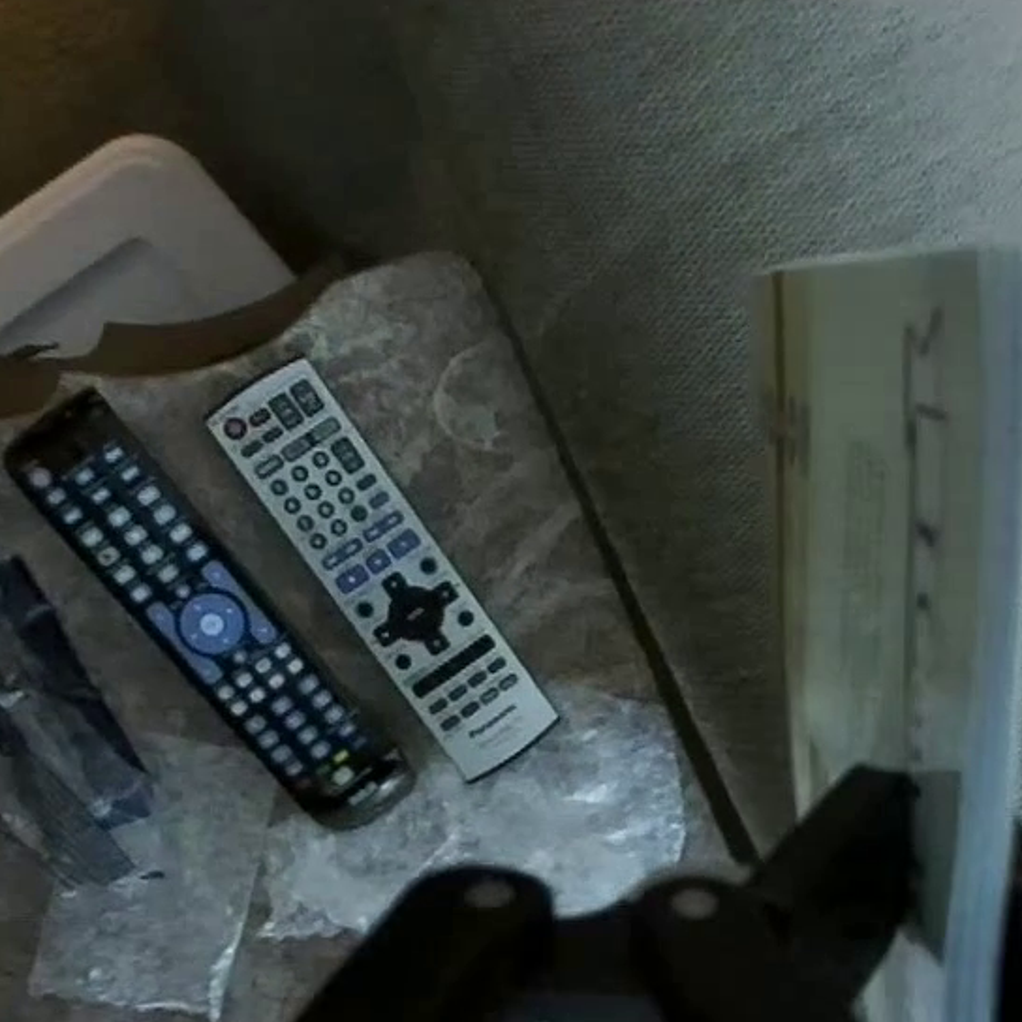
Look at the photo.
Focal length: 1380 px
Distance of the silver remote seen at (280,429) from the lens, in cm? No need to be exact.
Looks like 57 centimeters.

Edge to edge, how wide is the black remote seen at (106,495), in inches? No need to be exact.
Approximately 2 inches.

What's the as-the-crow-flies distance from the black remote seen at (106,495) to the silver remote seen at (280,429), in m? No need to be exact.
roughly 0.07 meters

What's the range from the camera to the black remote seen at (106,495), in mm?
Its depth is about 543 millimeters.

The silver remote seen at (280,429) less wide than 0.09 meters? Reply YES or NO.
YES.

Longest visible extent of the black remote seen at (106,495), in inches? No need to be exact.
It's about 8 inches long.

